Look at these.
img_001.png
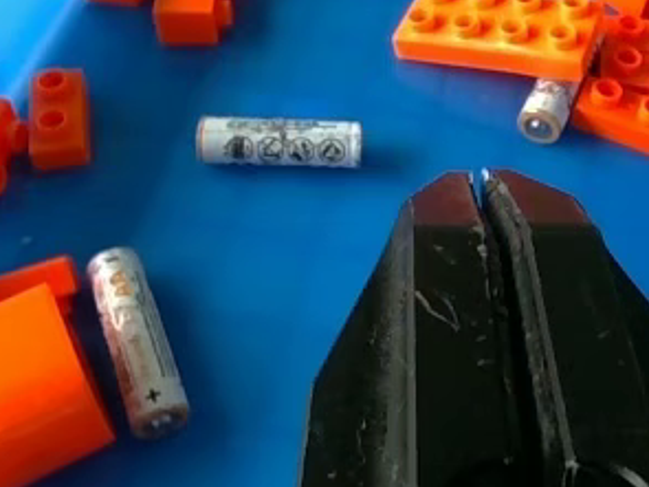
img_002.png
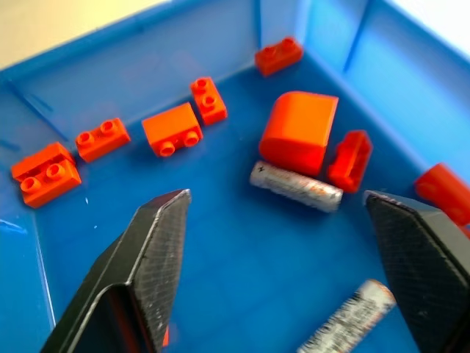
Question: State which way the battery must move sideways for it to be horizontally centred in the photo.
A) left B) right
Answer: A) left

